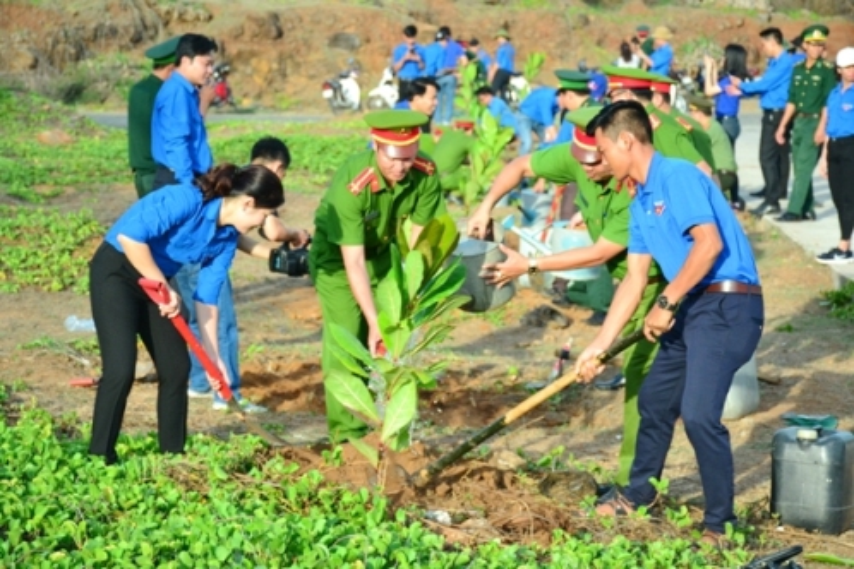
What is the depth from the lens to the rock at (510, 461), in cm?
684.2
